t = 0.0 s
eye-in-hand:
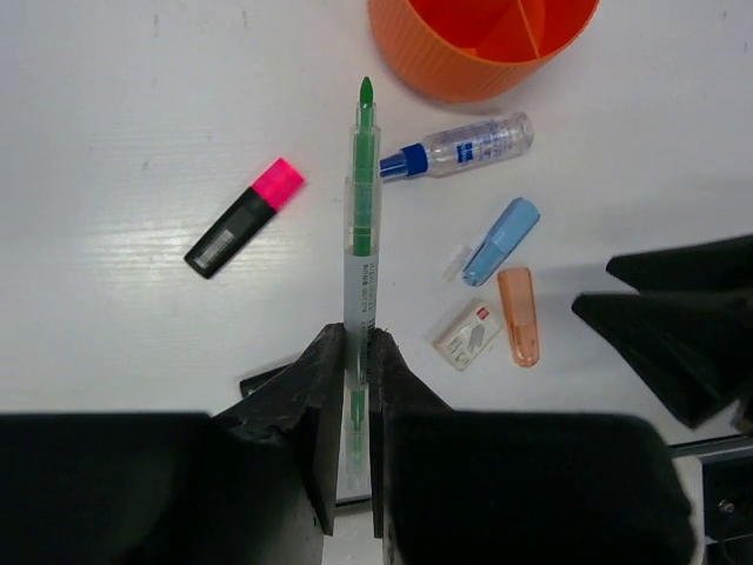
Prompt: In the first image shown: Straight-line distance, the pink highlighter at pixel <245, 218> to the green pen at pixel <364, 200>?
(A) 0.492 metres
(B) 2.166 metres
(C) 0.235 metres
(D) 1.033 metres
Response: (C) 0.235 metres

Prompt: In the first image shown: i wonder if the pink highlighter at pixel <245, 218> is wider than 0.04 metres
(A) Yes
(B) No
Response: (B) No

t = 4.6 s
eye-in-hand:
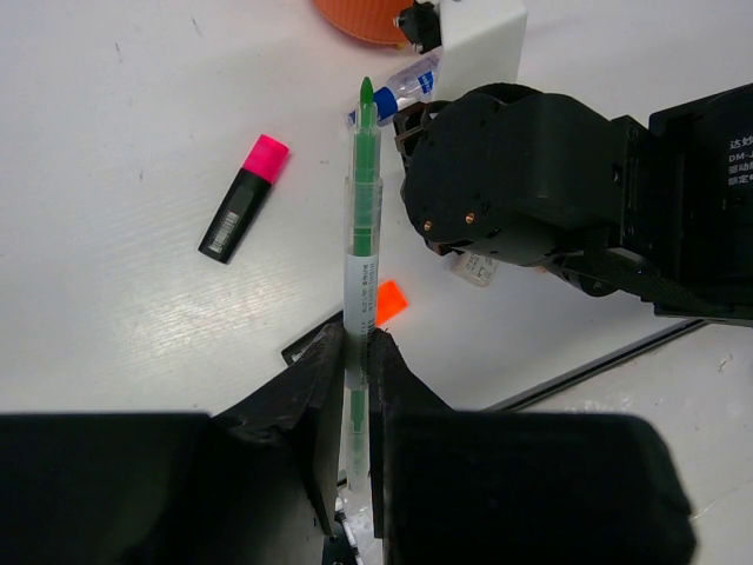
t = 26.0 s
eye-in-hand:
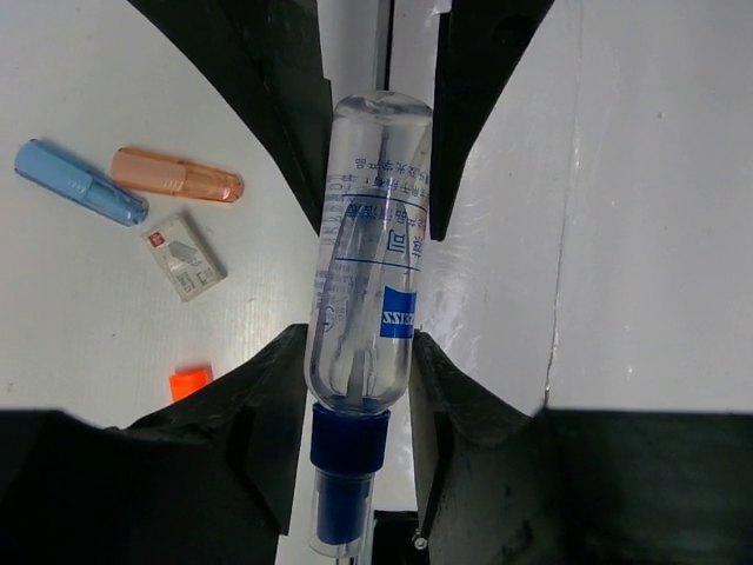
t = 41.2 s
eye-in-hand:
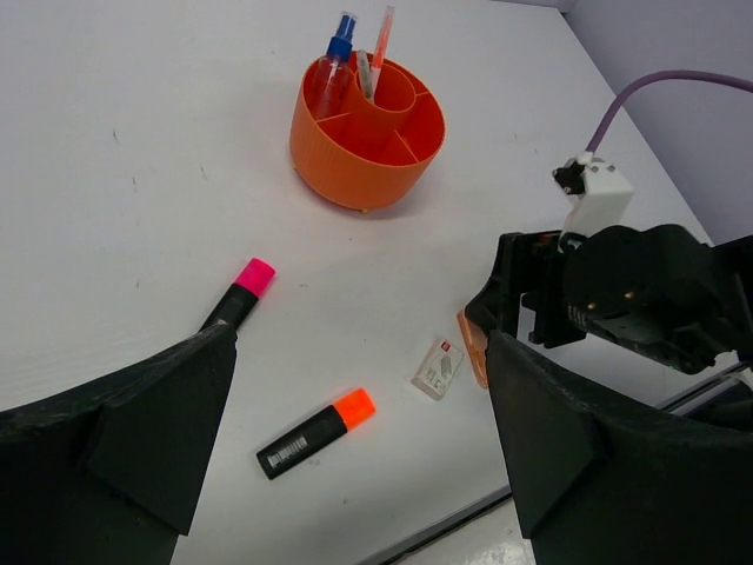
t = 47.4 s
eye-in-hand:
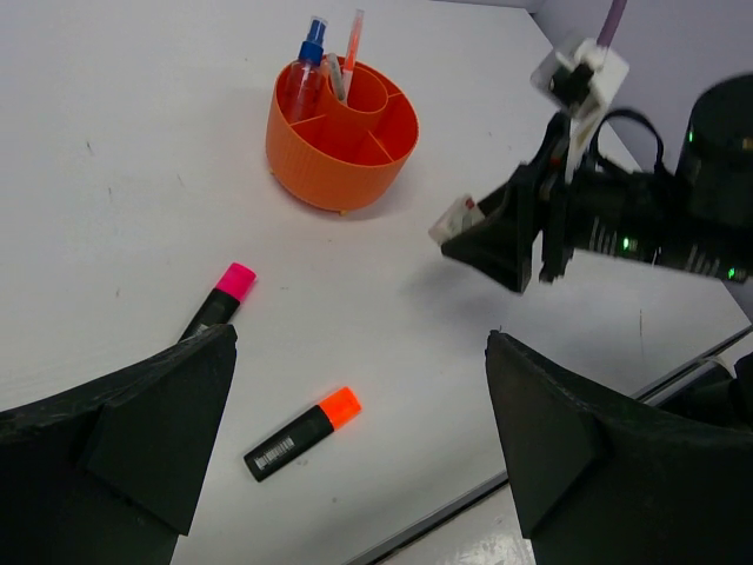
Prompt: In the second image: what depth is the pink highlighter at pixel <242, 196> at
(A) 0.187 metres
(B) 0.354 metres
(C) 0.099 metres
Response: (B) 0.354 metres

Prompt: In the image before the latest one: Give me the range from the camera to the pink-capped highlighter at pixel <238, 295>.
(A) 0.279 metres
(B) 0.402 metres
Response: (B) 0.402 metres

